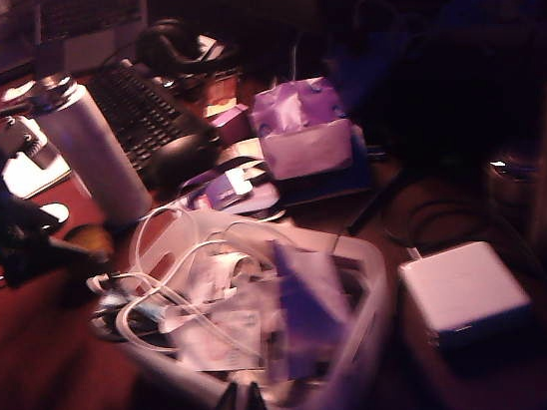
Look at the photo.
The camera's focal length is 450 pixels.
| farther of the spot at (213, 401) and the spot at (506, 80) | the spot at (506, 80) |
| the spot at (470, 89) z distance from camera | 62.4 centimetres |
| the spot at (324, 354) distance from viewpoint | 31.0 centimetres |
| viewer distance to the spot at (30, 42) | 120.7 centimetres |
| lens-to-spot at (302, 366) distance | 30.0 centimetres |
